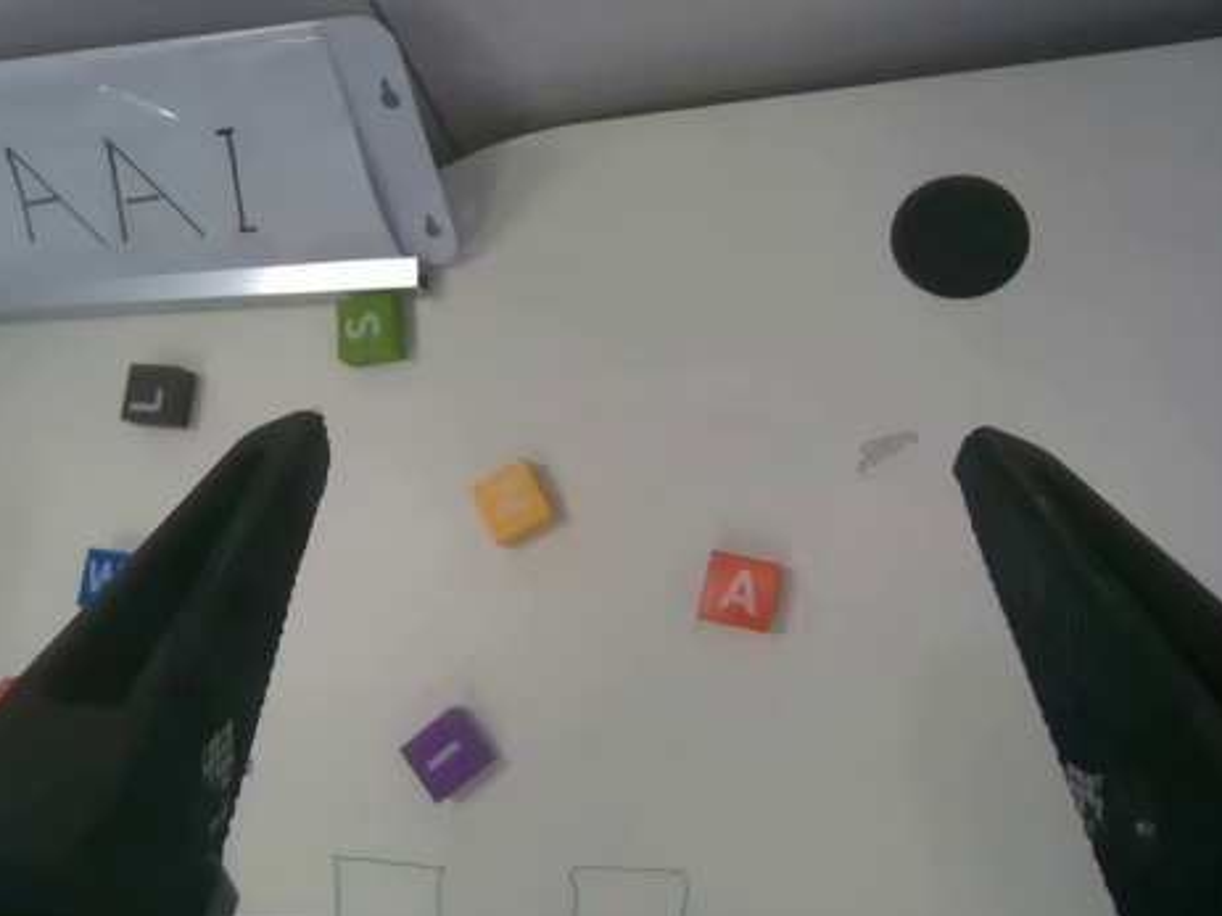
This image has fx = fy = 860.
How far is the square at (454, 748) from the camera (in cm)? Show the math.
True size ≈ 3.4 cm
Edges: (418, 776), (479, 730)
Apparent size = √((479 - 418)² + (776 - 730)²) = 76 px
Depth = focal length · true size / apparent size = 860 · 3.4 / 76 = 38.5 cm
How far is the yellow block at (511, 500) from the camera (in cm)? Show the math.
True size ≈ 3.2 cm
Edges: (497, 472), (528, 533)
Apparent size = √((528 - 497)² + (533 - 472)²) = 68 px
Depth = focal length · true size / apparent size = 860 · 3.2 / 68 = 40.5 cm
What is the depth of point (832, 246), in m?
0.396
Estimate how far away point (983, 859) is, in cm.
34.5
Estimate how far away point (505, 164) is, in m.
0.433
